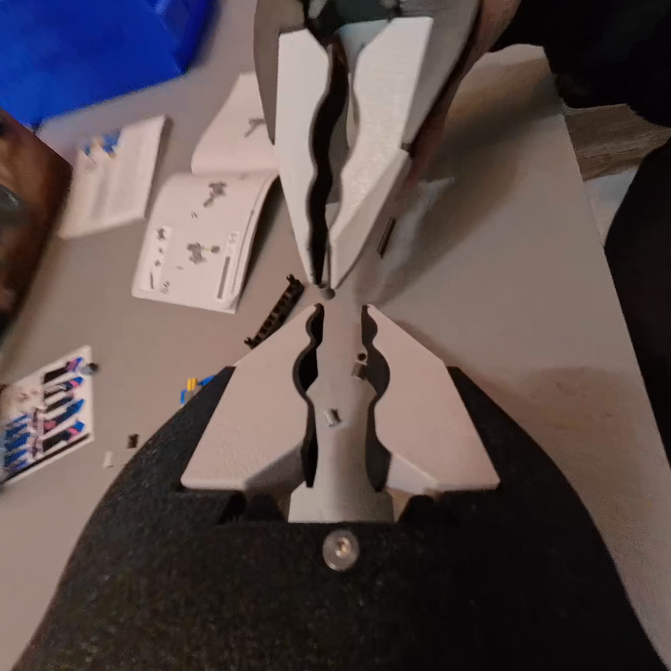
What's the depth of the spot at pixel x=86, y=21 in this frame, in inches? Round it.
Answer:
roughly 13 inches
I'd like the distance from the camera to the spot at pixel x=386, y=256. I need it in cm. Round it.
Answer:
roughly 20 centimetres
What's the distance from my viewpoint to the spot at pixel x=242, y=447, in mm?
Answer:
roughly 71 millimetres
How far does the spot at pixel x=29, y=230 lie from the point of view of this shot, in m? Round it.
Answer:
roughly 0.30 metres
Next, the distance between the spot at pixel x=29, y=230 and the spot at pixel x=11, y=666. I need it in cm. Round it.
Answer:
roughly 34 centimetres
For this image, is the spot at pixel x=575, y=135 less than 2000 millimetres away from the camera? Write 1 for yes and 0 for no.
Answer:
1
